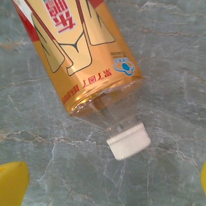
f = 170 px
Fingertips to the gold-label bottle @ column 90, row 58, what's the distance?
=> approximately 6.8 centimeters
